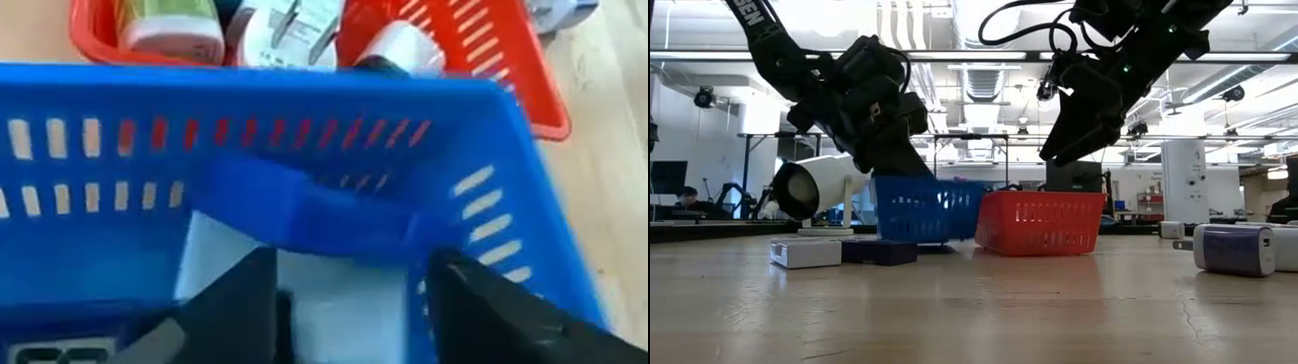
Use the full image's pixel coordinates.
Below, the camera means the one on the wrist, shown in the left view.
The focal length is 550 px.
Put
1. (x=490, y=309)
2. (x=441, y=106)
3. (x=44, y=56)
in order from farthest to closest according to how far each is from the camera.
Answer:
(x=44, y=56) > (x=441, y=106) > (x=490, y=309)

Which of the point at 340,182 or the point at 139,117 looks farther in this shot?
the point at 340,182

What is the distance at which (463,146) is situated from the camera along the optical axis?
0.504ft

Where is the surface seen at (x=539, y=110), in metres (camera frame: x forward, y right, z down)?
(0.187, 0.073, -0.024)

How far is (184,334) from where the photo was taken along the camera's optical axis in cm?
6.8

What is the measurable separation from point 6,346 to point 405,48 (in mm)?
153

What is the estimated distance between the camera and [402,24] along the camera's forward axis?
205 mm

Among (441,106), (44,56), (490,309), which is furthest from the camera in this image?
(44,56)

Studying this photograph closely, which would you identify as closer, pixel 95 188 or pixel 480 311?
pixel 480 311

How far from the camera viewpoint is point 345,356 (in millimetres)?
142

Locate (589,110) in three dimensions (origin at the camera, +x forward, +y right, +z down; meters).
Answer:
(0.309, 0.148, -0.040)

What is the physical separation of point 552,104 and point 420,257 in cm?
7.6

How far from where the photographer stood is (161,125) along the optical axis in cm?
11.8

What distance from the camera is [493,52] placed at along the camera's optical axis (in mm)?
206

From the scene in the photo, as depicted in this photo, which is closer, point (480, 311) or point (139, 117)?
point (480, 311)

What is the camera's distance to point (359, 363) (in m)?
0.14

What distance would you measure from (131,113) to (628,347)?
9.5 centimetres

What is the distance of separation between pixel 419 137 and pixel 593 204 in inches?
6.38

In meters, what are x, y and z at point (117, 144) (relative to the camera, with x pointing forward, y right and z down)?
(0.119, -0.046, -0.008)

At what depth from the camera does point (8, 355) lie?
11.6 centimetres

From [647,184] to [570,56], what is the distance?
0.09 meters

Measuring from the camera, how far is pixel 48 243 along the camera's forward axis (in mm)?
135

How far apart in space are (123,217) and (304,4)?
0.322ft
